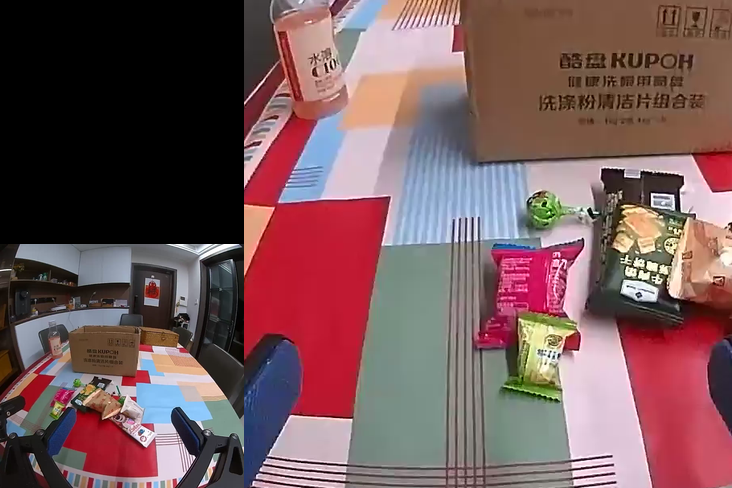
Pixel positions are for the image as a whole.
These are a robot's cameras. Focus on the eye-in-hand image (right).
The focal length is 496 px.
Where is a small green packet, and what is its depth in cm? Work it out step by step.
Position in the image: (540, 355)
Opposite edges: (534, 393), (550, 315)
Size in the image = √((550 − 534)² + (393 − 315)²) = 80 px
Actual size ≈ 4.3 cm
Distance from the camera = focal length × actual size ÷ size in the image = 496 × 4.3 ÷ 80 = 26.7 cm
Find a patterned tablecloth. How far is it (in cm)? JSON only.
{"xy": [430, 375], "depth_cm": 25.6}
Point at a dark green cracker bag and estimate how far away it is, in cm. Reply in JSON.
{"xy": [636, 267], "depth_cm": 27.4}
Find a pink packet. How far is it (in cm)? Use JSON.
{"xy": [528, 291], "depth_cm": 26.4}
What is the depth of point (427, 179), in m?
0.39
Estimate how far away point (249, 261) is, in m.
0.33
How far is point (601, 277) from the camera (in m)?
0.28
